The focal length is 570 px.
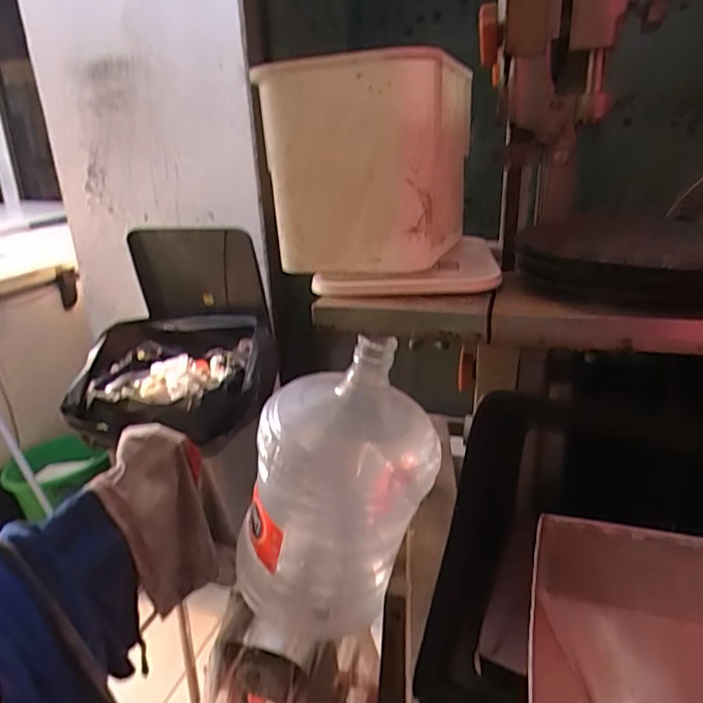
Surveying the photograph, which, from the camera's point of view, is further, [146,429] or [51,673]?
[146,429]

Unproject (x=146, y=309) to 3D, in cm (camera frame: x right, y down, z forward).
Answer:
(-64.2, -13.0, 179.5)

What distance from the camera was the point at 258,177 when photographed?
162.7 cm

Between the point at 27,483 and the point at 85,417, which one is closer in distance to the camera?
the point at 85,417

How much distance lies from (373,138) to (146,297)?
1371 millimetres

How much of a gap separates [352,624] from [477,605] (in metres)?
0.38

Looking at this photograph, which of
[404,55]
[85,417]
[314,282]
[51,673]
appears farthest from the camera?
[85,417]

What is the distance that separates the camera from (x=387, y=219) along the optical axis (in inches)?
22.73

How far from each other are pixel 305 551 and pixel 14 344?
1555 millimetres

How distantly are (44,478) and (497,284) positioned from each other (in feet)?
5.18

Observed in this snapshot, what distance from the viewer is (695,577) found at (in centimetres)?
43.4

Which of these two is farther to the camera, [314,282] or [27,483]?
[27,483]

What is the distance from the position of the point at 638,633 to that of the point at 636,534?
83 mm

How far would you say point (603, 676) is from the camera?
457 millimetres

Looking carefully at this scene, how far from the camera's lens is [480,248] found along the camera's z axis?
78.5cm

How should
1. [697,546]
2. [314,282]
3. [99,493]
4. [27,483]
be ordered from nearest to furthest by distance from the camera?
[697,546], [314,282], [99,493], [27,483]

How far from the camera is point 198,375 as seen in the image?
5.377 ft

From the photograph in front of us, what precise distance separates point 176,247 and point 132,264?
18.0 centimetres

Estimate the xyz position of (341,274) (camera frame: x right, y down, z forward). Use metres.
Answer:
(-0.010, -0.082, 0.612)

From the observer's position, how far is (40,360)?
1.97m

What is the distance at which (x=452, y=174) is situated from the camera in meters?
0.73

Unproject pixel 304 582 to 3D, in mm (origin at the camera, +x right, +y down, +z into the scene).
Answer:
(-71, 351, 871)

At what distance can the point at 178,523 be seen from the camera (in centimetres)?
95.3
